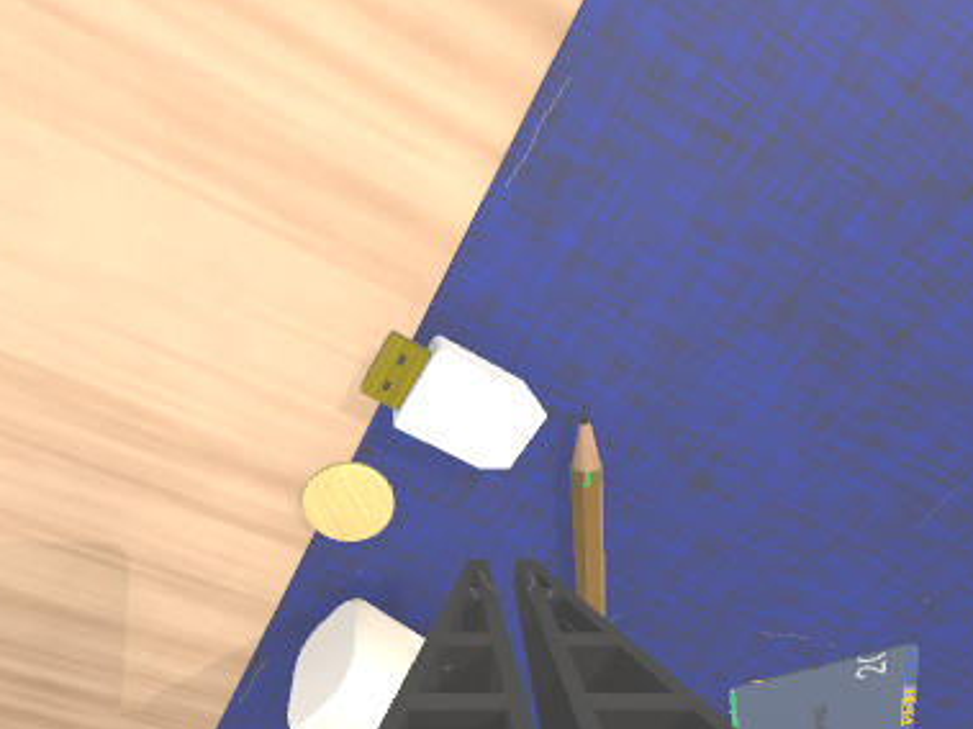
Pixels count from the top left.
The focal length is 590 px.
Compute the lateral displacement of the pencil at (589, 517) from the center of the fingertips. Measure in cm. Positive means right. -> +2.6
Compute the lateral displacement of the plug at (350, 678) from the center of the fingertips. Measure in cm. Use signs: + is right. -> -2.9
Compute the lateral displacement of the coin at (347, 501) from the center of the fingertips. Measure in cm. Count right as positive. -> -3.1
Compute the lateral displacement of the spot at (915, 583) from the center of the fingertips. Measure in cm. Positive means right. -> +12.1
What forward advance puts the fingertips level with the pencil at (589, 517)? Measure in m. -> 0.030
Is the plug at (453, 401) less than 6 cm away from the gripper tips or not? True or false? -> true
